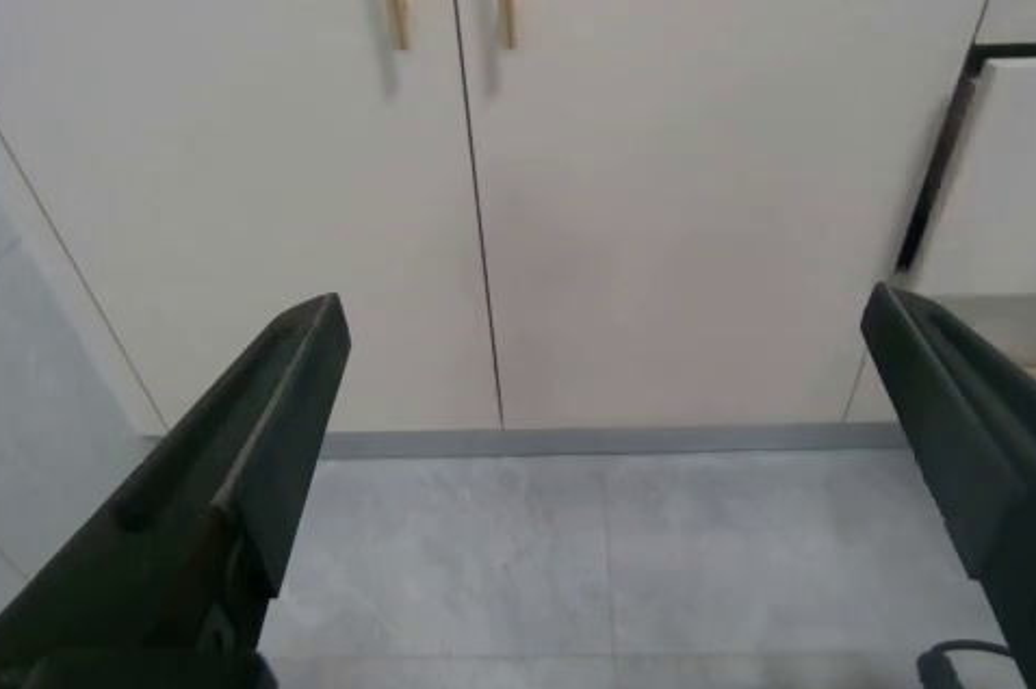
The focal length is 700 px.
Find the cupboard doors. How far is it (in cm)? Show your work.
Location: (581, 141)
Opposite edges: (480, 186), (913, 186)
Size in the image = 913 - 480 = 433 px
Actual size ≈ 40.7 cm
Depth = focal length × actual size / size in the image = 700 × 40.7 / 433 = 65.8 cm
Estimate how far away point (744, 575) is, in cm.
82.6
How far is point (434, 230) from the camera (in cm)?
67.8
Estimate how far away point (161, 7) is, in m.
0.538
